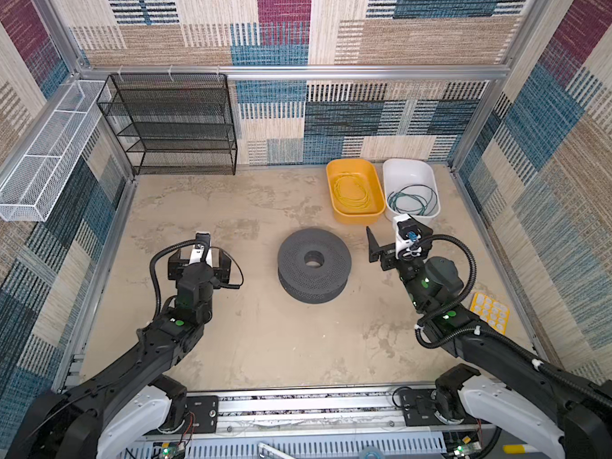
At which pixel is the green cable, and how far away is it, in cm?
(413, 199), 113.6 cm
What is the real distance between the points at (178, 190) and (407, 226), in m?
0.800
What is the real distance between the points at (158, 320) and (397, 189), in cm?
85.1
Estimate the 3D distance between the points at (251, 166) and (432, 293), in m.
0.810
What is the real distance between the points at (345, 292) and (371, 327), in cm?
11.2
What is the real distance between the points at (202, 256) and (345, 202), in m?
0.565
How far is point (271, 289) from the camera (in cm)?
93.2
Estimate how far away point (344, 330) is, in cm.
85.6
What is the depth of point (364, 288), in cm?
93.6
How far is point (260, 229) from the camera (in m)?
1.076
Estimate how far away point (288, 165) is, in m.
1.283
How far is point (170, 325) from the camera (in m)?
0.616
